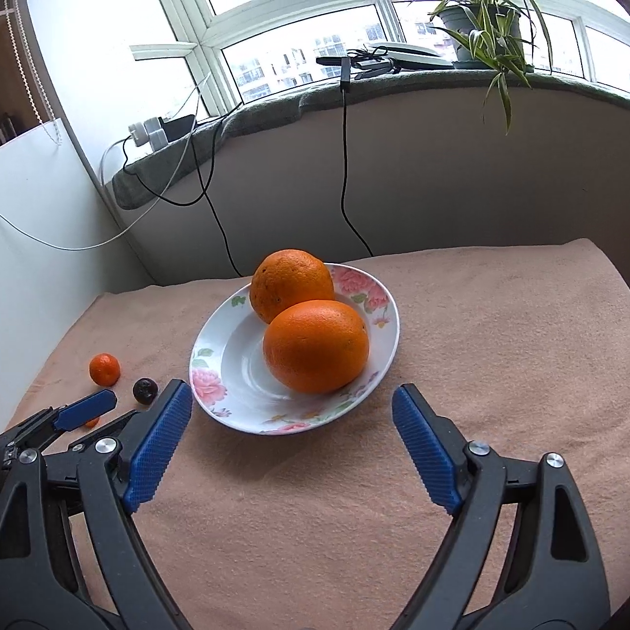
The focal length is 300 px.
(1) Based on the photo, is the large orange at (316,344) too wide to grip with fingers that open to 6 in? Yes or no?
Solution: No.
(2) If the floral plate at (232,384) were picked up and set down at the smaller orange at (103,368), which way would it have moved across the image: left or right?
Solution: Left.
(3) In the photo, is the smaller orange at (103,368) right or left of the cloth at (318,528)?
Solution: Left.
